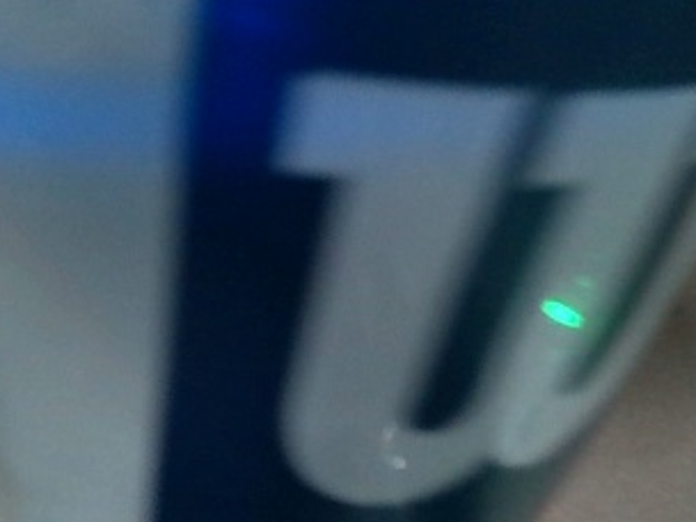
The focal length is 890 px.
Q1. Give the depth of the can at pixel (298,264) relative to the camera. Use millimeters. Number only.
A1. 117

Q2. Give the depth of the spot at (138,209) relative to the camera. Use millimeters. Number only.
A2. 113

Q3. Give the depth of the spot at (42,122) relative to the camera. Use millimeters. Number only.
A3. 110

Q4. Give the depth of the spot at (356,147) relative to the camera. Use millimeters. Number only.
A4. 112

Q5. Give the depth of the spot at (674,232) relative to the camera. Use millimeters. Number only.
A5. 125

